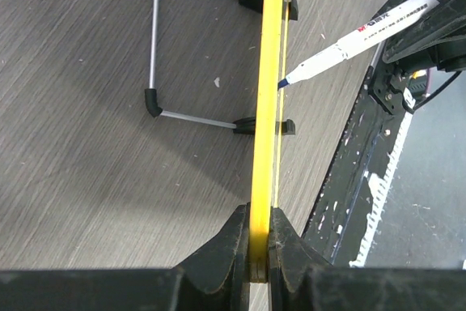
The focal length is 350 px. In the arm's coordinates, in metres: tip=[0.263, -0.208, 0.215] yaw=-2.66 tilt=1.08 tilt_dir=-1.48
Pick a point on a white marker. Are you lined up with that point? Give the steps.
White marker: pixel (390, 23)
Going straight down, the gripper lands at: (127, 204)
Offset right in the image ≈ 0.047 m
Offset up in the image ≈ 0.084 m
Image right, in the arm's axes = (cos(yaw), sin(yaw)) = (cos(-2.66), sin(-2.66)) = (-0.886, -0.463)
Image up, in the arm's axes = (-sin(yaw), cos(yaw)) = (0.463, -0.886)
Move = offset right · image right + offset up · image up = 0.047 · (-0.886, -0.463) + 0.084 · (0.463, -0.886) = (-0.003, -0.096) m
Goal = tip + move = (0.263, -0.208) + (-0.003, -0.096) = (0.260, -0.304) m
Distance to move = √((-0.003)² + (-0.096)²) = 0.096 m
Lined up (within 0.02 m)? 0.096 ≥ 0.02, so no
